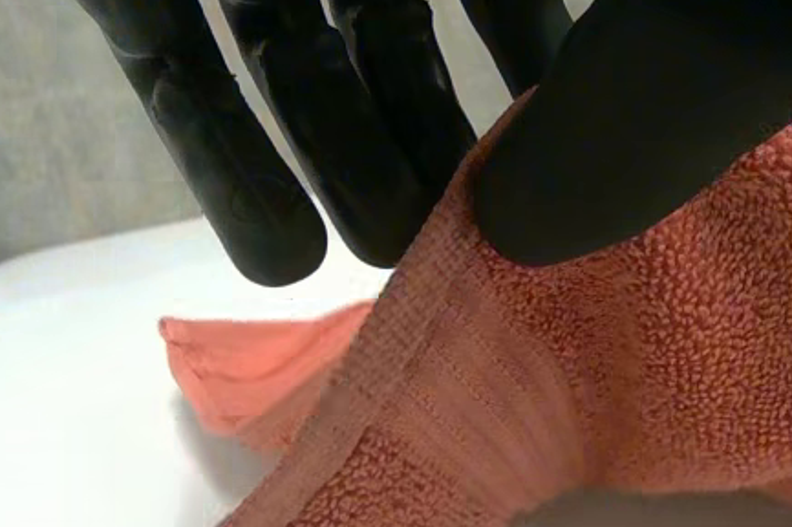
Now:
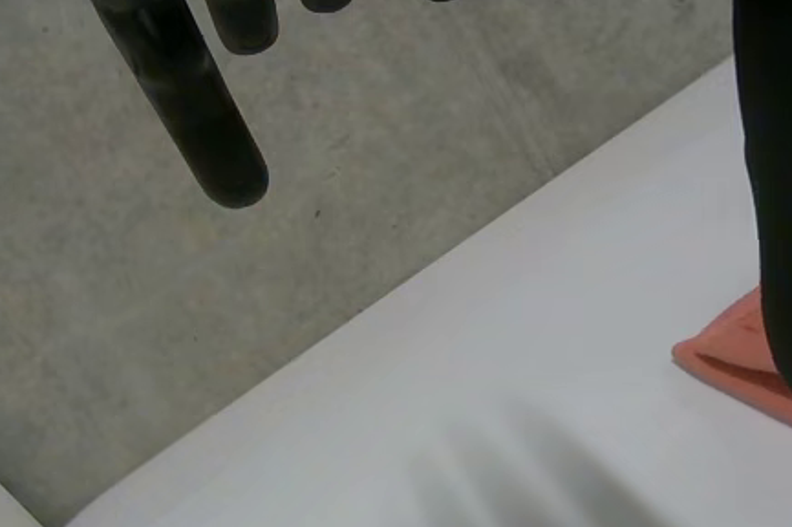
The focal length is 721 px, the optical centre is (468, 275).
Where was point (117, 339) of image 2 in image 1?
[116, 114]
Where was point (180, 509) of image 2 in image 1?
[115, 288]
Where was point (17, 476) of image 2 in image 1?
out of view
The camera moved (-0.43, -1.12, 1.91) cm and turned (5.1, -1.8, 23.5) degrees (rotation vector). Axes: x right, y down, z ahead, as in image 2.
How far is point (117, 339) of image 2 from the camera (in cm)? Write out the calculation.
Match in image 1: (116, 114)
Lens distortion: small
With the camera's turn undone = (116, 114) rotated by (-5.1, 1.8, -23.5) degrees = (124, 325)
Parallax in y = 325 - 339 = -14 px
Pixels from centre = 325 - 275 = 50 px
Depth = (focal length * move down - pixels from centre * move ahead) / parallax = (721 * (-1.12) - 50 * 1.91) / (-14) = (-807.52 - 95.5) / (-14) = -903.02 / (-14) = 64.5 cm
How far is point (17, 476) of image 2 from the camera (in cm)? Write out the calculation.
Match in image 1: out of view, so can't triangulate
Depth by eye: about 63.3 cm
